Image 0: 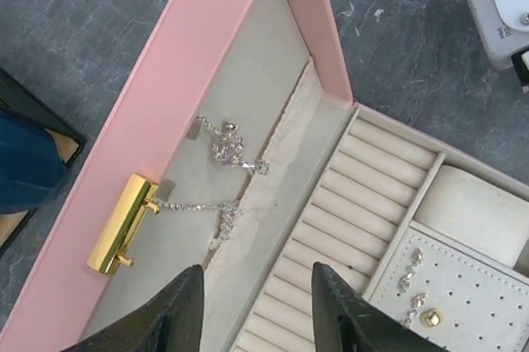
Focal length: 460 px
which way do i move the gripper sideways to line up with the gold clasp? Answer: Left
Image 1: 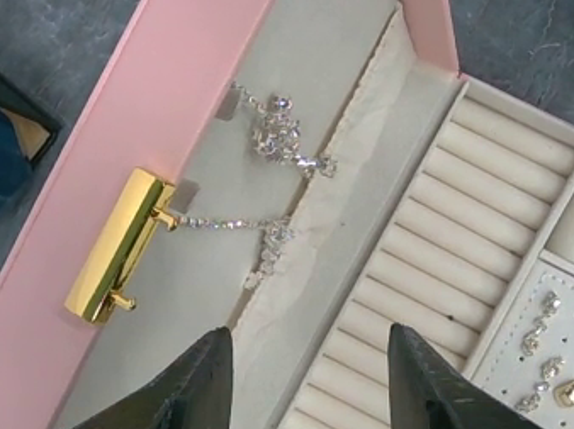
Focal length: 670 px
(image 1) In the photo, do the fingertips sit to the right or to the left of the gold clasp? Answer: Right
